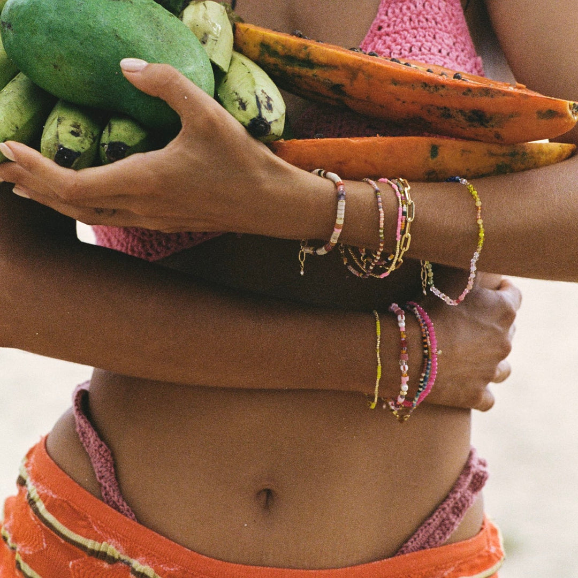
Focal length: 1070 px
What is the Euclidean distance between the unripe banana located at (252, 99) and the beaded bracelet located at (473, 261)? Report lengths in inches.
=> 7.1 inches
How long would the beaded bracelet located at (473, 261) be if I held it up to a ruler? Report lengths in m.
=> 0.076 metres
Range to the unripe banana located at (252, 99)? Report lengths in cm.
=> 61.6 centimetres
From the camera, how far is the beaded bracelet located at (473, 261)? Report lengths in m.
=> 0.685 metres
